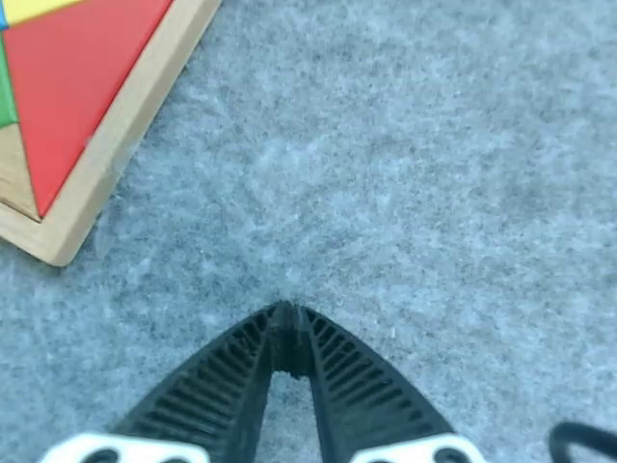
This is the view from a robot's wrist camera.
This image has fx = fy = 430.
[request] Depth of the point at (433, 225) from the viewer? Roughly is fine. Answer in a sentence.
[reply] From the viewpoint of this photo, the point at (433, 225) is 137 mm away.
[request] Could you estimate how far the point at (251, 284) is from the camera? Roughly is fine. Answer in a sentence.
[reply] The estimated depth of the point at (251, 284) from the camera is 138 mm.
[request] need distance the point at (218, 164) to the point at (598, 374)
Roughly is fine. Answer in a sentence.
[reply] The segment joining the point at (218, 164) and the point at (598, 374) has a length of 133 mm.
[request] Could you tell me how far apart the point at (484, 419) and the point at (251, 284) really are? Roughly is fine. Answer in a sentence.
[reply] The segment joining the point at (484, 419) and the point at (251, 284) has a length of 80 mm.
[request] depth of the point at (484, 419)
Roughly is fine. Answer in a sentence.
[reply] The distance from the camera to the point at (484, 419) is 128 mm.
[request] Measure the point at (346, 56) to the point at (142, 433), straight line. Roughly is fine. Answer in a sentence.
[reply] The point at (346, 56) and the point at (142, 433) are 125 mm apart.
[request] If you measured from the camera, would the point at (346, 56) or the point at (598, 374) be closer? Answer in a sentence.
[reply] In the comparison between the point at (346, 56) and the point at (598, 374), the closer to the camera is the point at (598, 374).
